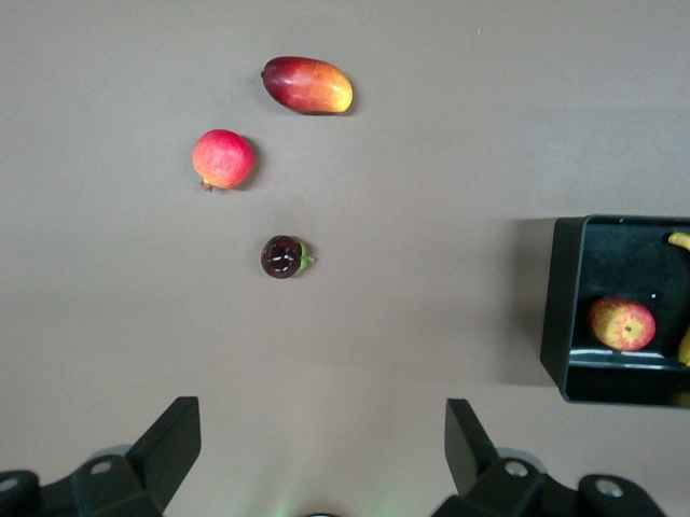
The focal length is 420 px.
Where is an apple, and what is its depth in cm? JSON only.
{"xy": [622, 324], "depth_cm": 54.5}
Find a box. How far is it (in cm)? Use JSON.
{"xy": [561, 312], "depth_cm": 55.2}
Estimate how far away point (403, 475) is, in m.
0.67
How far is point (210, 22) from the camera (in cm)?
57.9
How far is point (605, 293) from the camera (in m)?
0.60
